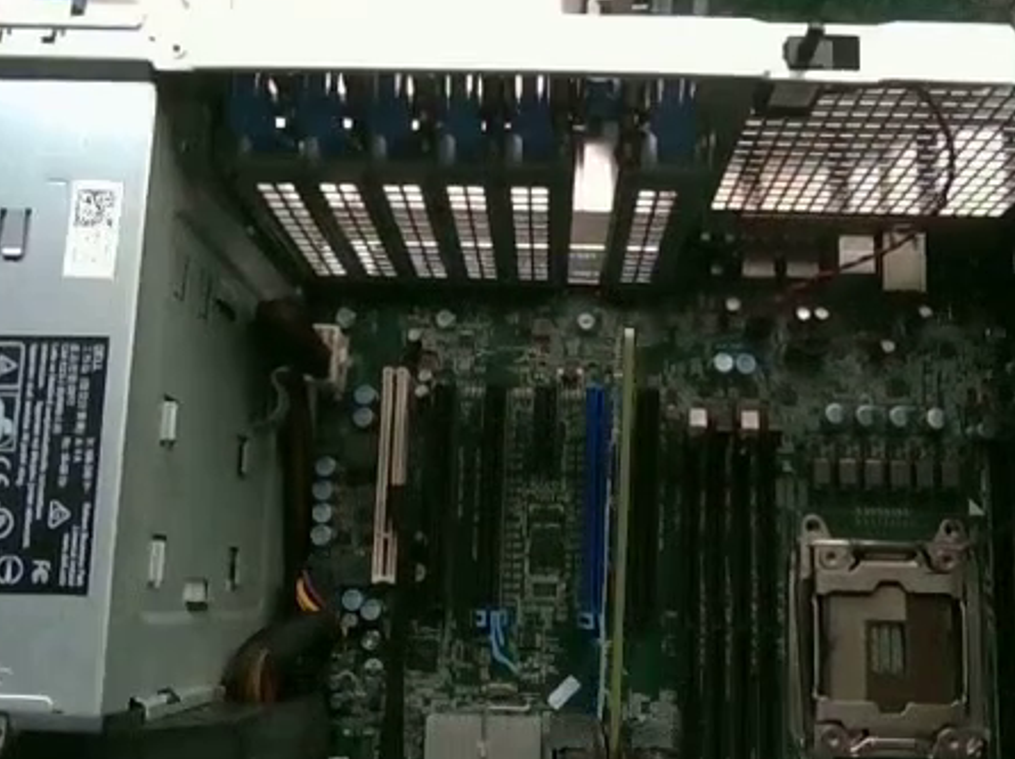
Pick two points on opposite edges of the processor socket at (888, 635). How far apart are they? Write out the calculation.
Physical span ≈ 8.3 cm
Edges: (888, 543), (888, 757)
Apparent span = 757 - 543 = 214 px
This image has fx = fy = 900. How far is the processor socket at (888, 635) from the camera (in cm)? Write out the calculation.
Distance from the camera = focal length · physical span / apparent span = 900 · 8.3 / 214 = 34.9 cm
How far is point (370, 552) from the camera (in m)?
0.359
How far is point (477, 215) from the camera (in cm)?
30.5
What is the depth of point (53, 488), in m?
0.219
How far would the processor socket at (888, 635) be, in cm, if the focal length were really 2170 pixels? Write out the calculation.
Distance from the camera = focal length · physical span / apparent span = 2170 · 8.3 / 214 = 84.2 cm
